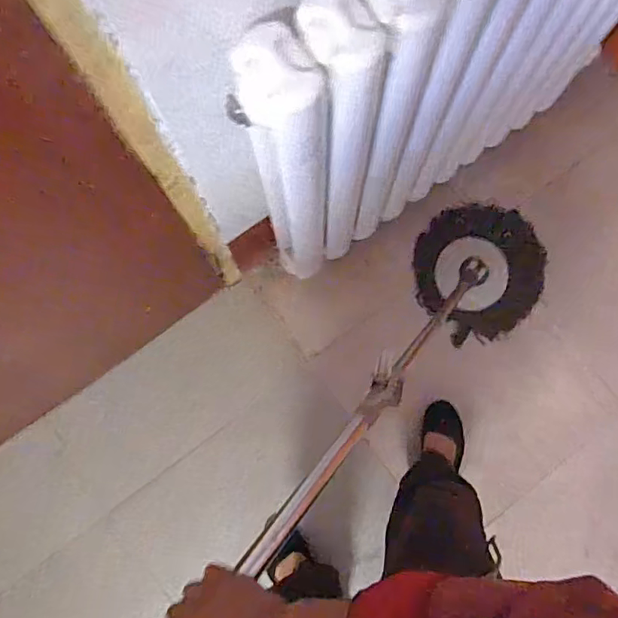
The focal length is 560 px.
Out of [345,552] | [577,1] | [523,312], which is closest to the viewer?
[577,1]

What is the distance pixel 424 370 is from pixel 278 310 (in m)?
0.349

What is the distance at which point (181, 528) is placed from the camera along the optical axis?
4.096 ft

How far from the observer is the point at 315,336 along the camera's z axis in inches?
50.29

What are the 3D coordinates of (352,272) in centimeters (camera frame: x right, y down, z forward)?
(10.6, -8.0, 126.1)

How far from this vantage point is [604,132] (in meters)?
1.215

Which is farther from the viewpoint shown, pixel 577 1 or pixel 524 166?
pixel 524 166

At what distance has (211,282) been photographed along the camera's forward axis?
1.237m

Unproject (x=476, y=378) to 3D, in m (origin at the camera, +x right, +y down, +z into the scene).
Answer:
(0.376, 0.154, 1.220)

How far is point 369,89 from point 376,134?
0.392 feet

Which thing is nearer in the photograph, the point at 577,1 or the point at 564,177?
the point at 577,1

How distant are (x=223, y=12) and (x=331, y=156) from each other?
8.60 inches

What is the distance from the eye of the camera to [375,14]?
511 mm

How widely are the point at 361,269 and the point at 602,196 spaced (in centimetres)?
59.9

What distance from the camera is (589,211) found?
129.4 cm

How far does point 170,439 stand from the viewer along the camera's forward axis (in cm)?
126.2

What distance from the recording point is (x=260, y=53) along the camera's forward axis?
493 mm

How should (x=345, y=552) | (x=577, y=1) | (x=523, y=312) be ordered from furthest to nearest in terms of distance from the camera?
(x=523, y=312) > (x=345, y=552) > (x=577, y=1)

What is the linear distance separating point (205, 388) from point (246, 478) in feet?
0.721

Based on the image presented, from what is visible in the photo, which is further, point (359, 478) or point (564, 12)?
point (359, 478)

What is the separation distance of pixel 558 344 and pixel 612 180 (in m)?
0.403

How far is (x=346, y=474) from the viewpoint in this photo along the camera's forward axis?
1171 mm

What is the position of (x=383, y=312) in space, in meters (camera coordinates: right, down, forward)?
(0.175, 0.009, 1.259)
